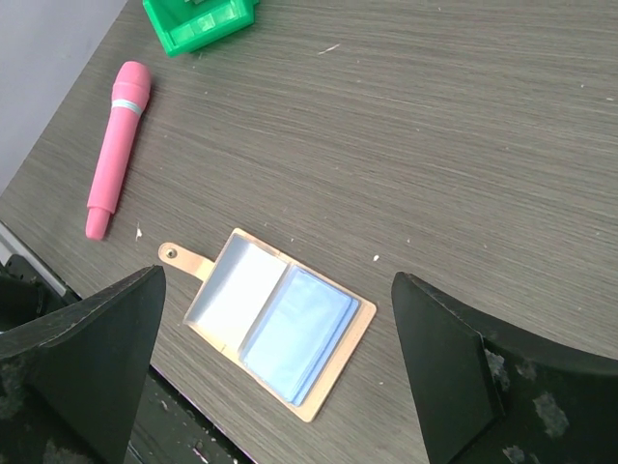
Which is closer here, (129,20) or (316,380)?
(316,380)

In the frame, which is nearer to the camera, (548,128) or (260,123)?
(548,128)

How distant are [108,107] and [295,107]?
0.309 m

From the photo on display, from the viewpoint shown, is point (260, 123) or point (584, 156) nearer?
point (584, 156)

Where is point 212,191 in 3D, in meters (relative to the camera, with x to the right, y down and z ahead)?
(-0.104, -0.043, 0.442)

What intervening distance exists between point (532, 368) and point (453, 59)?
372 mm

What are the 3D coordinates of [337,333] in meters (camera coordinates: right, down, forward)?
(0.021, 0.080, 0.328)

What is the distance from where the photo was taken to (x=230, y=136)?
460mm

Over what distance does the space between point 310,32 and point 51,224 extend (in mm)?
414

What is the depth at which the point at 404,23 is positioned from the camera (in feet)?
1.375

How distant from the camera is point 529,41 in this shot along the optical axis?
36.1 cm

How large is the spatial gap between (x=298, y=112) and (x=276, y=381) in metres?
0.263

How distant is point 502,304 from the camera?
29.9cm

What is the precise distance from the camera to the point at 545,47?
0.353 m

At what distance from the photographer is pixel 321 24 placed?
464 mm

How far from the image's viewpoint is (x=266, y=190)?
414 mm

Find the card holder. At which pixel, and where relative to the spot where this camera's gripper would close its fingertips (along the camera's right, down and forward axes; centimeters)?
(280,313), offset (-1.2, 5.1, 20.1)

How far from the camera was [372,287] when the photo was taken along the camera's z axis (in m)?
0.339

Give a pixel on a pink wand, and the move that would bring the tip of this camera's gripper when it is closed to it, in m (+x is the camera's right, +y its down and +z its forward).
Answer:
[117,145], offset (-0.222, -0.123, 0.345)

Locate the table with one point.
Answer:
(499,145)
